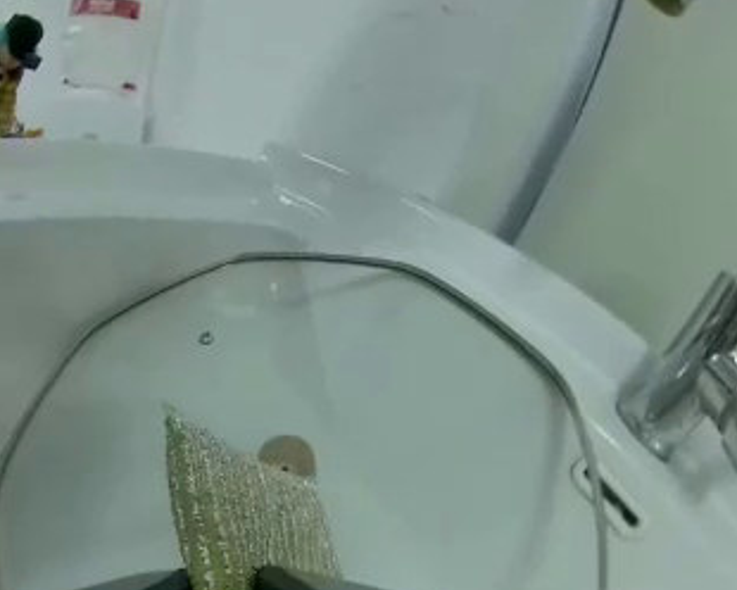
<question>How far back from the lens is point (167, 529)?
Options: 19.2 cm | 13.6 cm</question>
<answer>13.6 cm</answer>
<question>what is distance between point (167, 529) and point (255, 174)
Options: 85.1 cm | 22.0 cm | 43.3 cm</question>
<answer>43.3 cm</answer>
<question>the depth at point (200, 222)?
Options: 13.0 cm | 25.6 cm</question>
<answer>25.6 cm</answer>
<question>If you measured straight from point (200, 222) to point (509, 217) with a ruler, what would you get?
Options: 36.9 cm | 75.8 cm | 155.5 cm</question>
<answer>36.9 cm</answer>
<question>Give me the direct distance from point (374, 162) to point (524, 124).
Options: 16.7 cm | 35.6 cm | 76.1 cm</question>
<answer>16.7 cm</answer>
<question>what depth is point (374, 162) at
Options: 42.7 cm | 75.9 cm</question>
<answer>42.7 cm</answer>
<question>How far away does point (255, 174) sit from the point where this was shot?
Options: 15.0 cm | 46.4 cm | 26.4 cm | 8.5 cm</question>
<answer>46.4 cm</answer>
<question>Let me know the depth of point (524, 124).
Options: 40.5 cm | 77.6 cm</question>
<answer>40.5 cm</answer>
